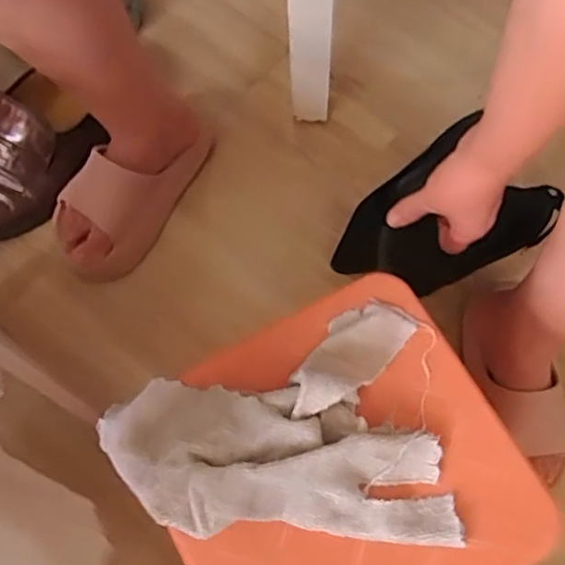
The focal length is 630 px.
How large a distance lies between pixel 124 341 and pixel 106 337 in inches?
0.77

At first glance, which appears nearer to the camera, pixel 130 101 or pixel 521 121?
pixel 521 121

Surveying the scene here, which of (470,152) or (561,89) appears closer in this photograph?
(561,89)

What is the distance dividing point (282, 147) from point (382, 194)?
0.489 feet

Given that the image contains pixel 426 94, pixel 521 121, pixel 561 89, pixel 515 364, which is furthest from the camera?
pixel 426 94

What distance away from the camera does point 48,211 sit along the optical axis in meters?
0.767

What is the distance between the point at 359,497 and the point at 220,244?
447 millimetres

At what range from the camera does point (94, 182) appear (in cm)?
73.9

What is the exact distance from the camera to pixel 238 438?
37.1 cm

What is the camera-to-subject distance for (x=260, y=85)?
83.6 cm

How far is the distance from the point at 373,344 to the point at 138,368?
0.371 metres

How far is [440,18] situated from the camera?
985mm

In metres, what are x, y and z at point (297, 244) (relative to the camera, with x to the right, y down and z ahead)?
(0.020, -0.040, 0.762)

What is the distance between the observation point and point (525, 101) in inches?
14.89

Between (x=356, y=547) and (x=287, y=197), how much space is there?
49.1 centimetres

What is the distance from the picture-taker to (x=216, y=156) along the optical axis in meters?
0.807

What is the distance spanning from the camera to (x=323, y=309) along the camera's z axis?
0.437m

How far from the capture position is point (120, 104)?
26.86 inches

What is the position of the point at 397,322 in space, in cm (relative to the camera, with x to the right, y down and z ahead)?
(7.9, 2.9, 42.7)

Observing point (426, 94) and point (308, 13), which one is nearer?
point (308, 13)

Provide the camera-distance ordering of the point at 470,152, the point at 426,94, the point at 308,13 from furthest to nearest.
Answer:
the point at 426,94 → the point at 308,13 → the point at 470,152

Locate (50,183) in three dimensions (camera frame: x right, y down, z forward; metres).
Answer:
(-0.257, -0.104, 0.755)

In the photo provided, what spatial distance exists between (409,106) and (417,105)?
0.011 meters
